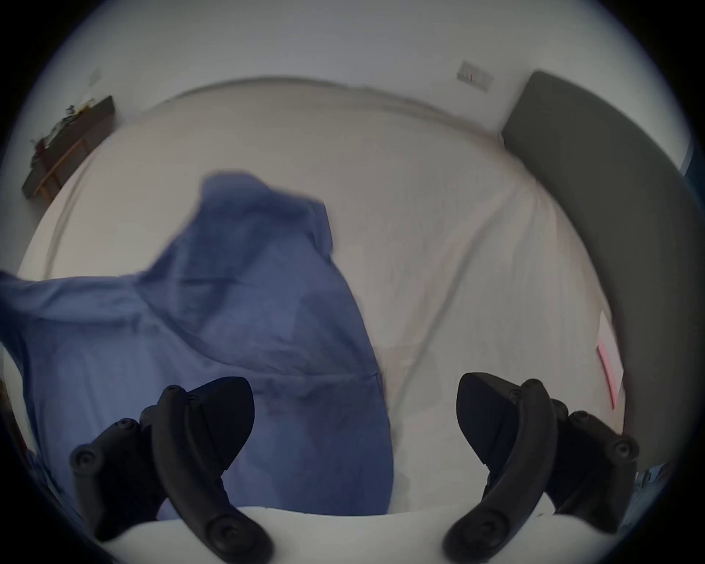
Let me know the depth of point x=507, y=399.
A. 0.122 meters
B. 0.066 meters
B
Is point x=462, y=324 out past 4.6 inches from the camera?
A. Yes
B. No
A
